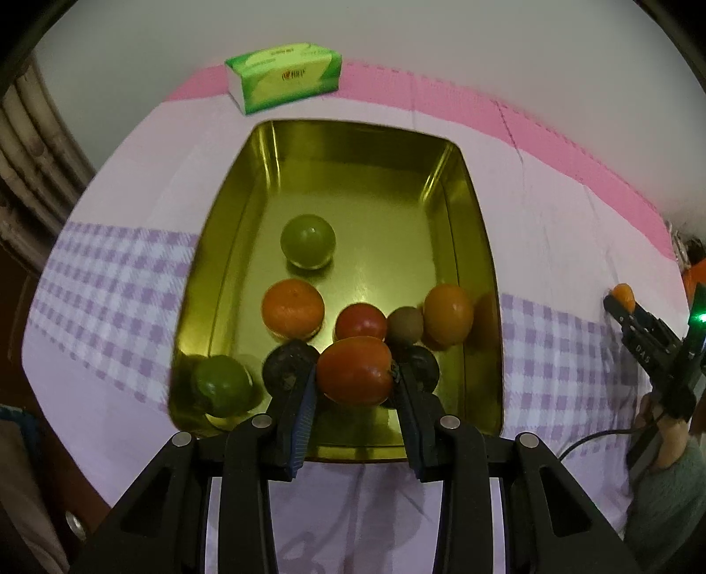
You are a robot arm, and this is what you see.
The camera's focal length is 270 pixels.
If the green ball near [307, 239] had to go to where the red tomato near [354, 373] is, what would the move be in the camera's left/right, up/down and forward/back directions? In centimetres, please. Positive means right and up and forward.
2.9, -6.5, -6.4
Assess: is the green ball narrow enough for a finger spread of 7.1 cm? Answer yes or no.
Yes
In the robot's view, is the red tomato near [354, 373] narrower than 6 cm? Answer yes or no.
Yes
